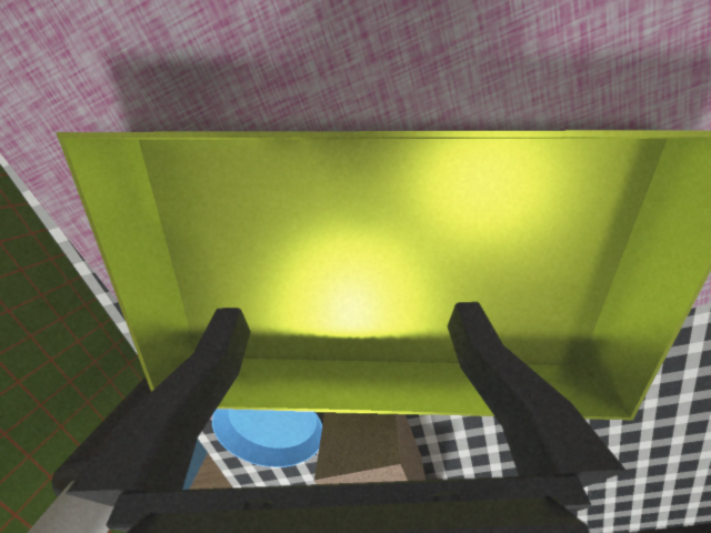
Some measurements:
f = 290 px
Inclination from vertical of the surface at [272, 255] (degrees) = 90
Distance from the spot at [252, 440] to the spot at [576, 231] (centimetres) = 31
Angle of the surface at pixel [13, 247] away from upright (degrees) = 0
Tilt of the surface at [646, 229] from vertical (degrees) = 0
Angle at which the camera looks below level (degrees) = 67
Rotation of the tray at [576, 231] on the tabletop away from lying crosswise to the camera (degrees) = 0
